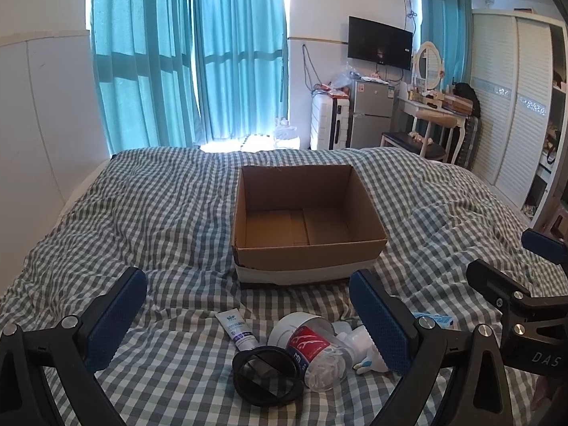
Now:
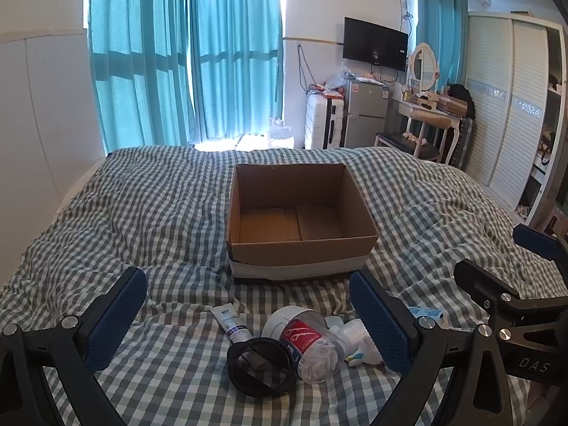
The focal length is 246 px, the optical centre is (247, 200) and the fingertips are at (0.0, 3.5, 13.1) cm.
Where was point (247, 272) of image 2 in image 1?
[253, 277]
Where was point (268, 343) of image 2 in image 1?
[274, 352]
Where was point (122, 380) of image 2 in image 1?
[125, 388]
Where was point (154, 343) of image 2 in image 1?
[158, 350]
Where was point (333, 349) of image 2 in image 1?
[341, 356]
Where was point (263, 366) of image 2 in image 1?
[269, 374]
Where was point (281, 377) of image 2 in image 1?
[288, 385]
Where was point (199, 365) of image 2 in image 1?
[204, 373]
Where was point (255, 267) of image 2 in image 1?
[261, 272]
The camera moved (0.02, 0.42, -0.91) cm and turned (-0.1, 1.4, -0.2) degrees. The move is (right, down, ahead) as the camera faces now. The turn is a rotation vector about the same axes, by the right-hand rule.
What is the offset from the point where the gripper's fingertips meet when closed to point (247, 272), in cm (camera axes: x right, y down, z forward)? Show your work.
Match in image 1: (253, 277)
Lens distortion: small
Corrected for the turn = (253, 277) rotated by (0.1, -1.4, 0.2) degrees = (247, 277)
Parallax in y = 277 − 272 = 5 px, too small to triangulate
Depth by eye ≈ 35.8 cm
Right of the camera ≈ 0.0 cm
Down from the camera ≈ 10.8 cm
Offset = (right, down, depth) − fingertips = (0.0, 10.8, 35.8) − (0.0, 3.5, 13.1) = (0.0, 7.3, 22.7) cm
If I closed now, would that point be between the fingertips? no
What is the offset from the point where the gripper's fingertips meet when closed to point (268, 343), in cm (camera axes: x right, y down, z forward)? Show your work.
Match in image 1: (274, 352)
Lens distortion: too large to triangulate
Depth by eye ≈ 20.8 cm
Right of the camera ≈ 2.0 cm
Down from the camera ≈ 13.8 cm
Offset = (right, down, depth) − fingertips = (2.0, 13.8, 20.8) − (0.0, 3.5, 13.1) = (2.0, 10.3, 7.7) cm
If I closed now, would that point be between the fingertips? no
